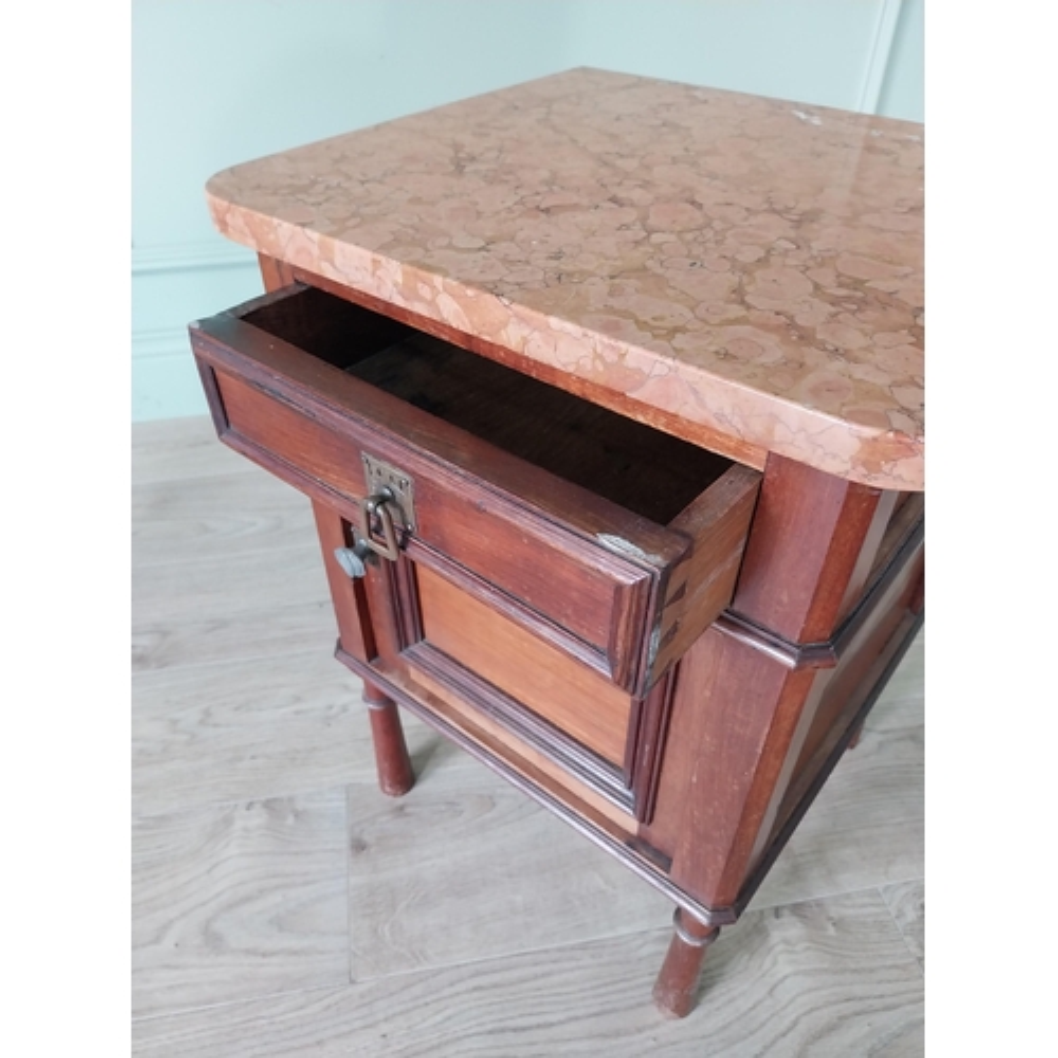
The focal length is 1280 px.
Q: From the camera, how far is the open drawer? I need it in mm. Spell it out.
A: Six hundred eighty-one millimetres.
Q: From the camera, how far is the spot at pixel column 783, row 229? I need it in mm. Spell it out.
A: Seven hundred eighty-seven millimetres.
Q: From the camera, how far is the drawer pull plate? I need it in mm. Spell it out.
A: Seven hundred forty-nine millimetres.
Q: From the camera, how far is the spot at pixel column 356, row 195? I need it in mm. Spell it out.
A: Eight hundred twenty-two millimetres.
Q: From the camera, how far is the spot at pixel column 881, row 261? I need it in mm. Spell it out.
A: Seven hundred fifty-two millimetres.
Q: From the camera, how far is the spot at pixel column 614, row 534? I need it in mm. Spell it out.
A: Six hundred forty-five millimetres.
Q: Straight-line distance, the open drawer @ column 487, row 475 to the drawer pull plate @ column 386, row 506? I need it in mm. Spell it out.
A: Ninety-three millimetres.
